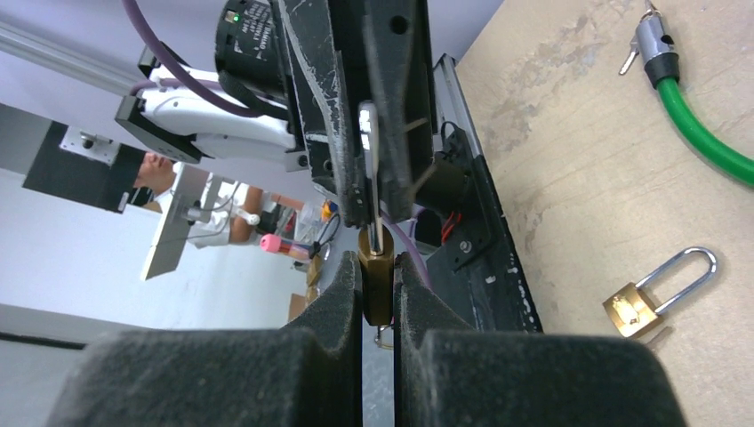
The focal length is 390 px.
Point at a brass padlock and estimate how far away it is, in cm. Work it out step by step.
Position in the image: (635, 315)
Edges: (614, 324), (713, 253)
Apparent span = √((713 − 614)² + (324 − 253)²) = 122 px
Physical span ≈ 7.3 cm
Distance from the camera = focal length × physical span ÷ apparent span = 390 × 7.3 ÷ 122 = 23.3 cm
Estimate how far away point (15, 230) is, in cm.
225.5
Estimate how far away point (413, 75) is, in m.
0.172
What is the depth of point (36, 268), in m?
2.214
